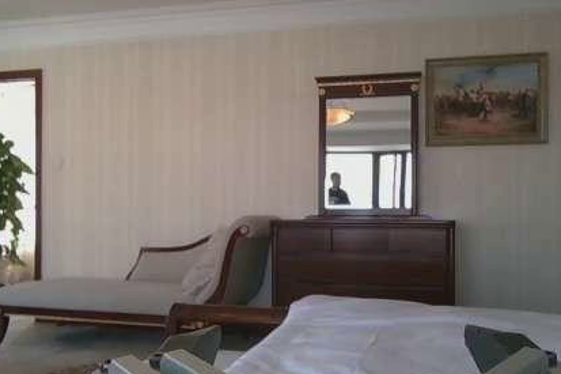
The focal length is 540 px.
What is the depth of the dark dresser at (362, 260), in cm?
338.6
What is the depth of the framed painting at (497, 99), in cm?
354.1
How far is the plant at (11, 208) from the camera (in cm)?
486.9
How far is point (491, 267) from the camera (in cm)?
364.9
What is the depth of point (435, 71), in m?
3.718
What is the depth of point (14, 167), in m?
4.837
